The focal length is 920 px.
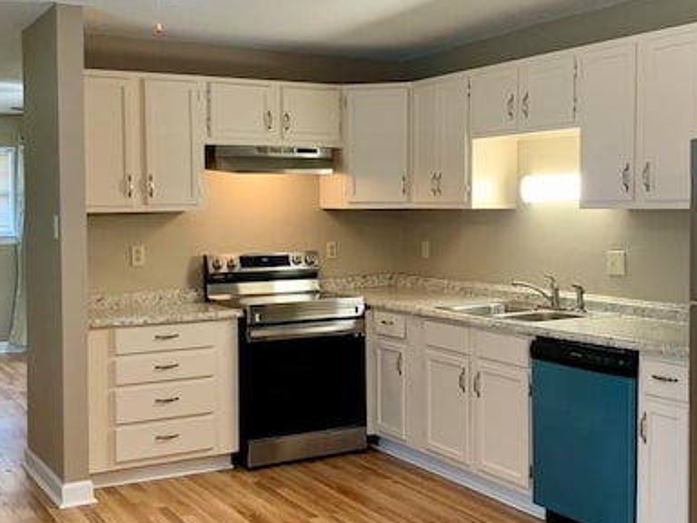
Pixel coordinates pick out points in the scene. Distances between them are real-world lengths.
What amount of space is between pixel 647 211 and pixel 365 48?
209 centimetres

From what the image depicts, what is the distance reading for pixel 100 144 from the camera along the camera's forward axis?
475 cm

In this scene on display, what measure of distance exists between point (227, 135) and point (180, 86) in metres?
0.37

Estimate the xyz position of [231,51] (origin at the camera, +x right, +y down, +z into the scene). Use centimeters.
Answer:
(-71, -126, 551)

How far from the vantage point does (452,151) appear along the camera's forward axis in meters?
5.07

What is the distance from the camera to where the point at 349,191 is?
5.51 meters

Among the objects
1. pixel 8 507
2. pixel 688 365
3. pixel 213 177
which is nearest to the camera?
pixel 688 365

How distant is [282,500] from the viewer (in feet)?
14.7

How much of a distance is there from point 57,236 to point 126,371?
2.53ft

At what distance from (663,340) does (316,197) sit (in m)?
2.71

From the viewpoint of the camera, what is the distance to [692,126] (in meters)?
3.66

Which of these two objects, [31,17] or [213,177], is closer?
[31,17]

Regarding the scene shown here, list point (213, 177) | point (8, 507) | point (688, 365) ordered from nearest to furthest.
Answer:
point (688, 365)
point (8, 507)
point (213, 177)

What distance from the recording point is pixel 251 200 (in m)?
5.54

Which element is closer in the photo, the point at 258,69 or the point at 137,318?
the point at 137,318

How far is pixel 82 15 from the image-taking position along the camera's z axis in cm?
438

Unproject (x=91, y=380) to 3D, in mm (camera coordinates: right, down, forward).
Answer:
(-1286, 595, 4576)

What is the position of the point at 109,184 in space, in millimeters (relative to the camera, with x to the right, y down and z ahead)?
(-1249, -404, 4777)

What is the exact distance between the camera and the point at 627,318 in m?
4.27

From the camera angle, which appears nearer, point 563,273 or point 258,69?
point 563,273

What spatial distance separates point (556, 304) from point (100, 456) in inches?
95.9

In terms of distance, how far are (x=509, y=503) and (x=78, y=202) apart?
98.8 inches

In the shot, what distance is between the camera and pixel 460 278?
5.53 meters
